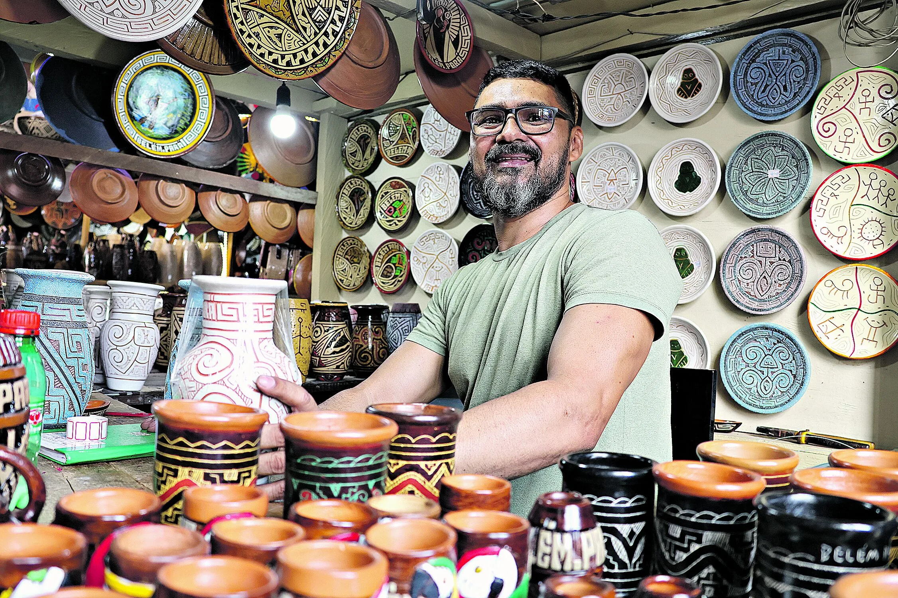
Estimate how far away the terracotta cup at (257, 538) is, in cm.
53.9
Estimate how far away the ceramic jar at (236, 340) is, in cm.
103.7
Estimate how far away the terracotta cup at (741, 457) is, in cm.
83.2
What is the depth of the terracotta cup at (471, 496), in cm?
68.2
